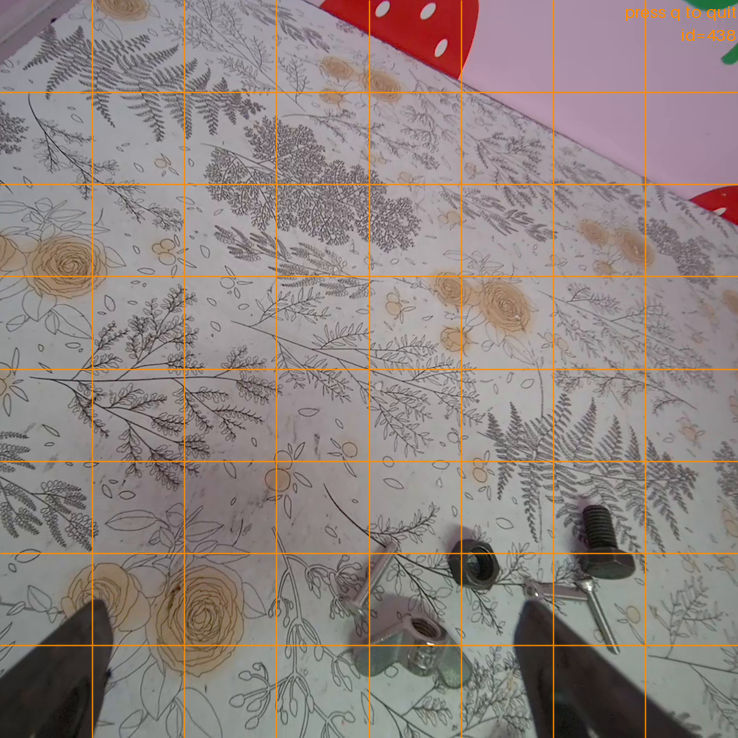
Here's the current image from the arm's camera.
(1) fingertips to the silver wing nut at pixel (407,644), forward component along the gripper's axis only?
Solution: About 4.9 cm
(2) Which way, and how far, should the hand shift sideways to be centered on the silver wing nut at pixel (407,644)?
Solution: 3.8 cm right
